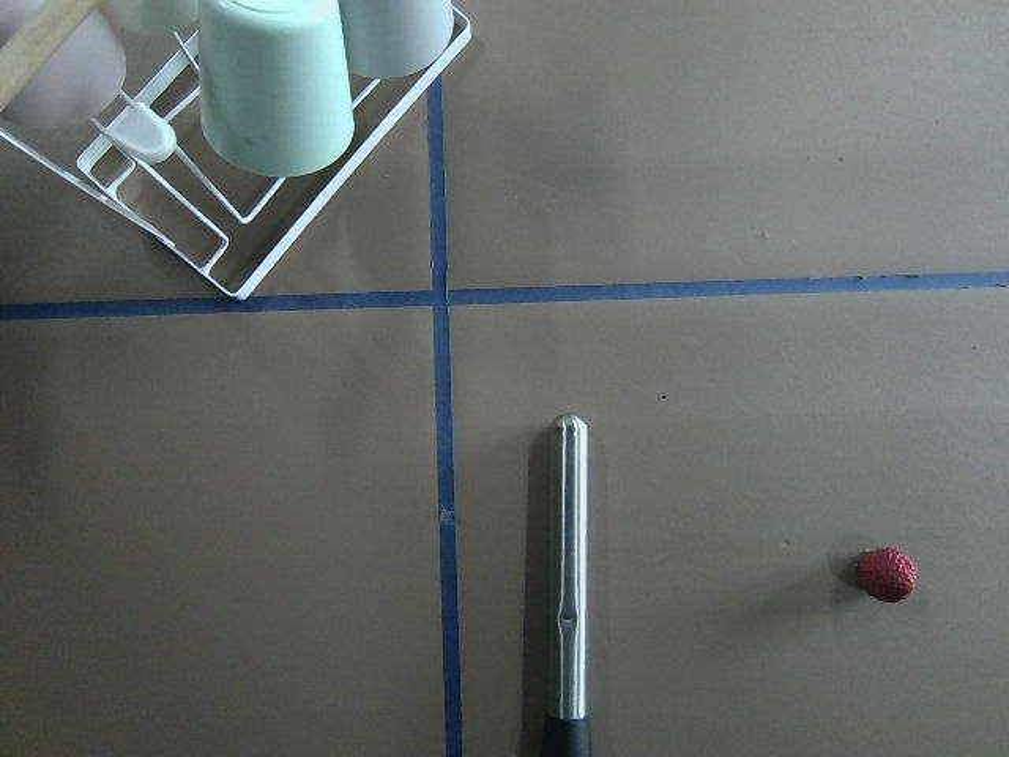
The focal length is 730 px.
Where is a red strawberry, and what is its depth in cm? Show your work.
Location: (886, 573)
Edge pixels: (886, 548), (886, 601)
Apparent size = 601 - 548 = 53 px
True size ≈ 3.0 cm
Depth = focal length · true size / apparent size = 730 · 3.0 / 53 = 41.3 cm
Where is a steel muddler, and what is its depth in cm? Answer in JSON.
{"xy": [566, 582], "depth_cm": 42.3}
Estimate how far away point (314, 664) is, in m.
0.434
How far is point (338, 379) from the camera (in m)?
0.449
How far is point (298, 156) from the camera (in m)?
0.356
